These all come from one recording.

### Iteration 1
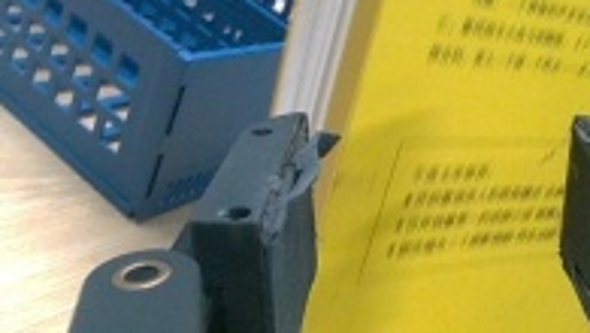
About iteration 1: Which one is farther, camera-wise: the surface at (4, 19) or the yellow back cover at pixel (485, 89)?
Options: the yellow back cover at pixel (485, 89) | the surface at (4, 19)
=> the surface at (4, 19)

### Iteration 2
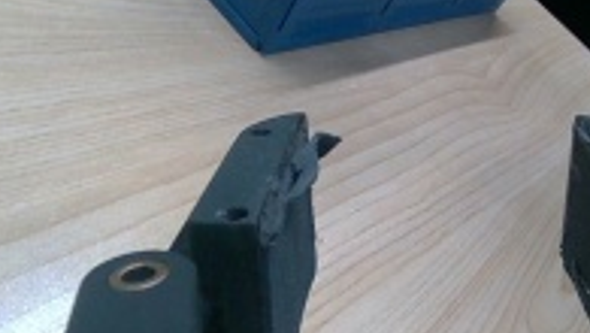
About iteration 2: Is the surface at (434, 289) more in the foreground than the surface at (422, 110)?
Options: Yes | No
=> Yes
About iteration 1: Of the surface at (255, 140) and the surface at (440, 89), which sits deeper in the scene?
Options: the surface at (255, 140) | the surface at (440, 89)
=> the surface at (440, 89)
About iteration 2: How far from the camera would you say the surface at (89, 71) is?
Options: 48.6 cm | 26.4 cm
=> 26.4 cm
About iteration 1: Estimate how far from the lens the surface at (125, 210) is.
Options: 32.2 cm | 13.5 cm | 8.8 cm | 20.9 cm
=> 32.2 cm
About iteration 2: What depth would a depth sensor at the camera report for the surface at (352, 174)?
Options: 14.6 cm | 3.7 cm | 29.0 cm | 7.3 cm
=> 29.0 cm
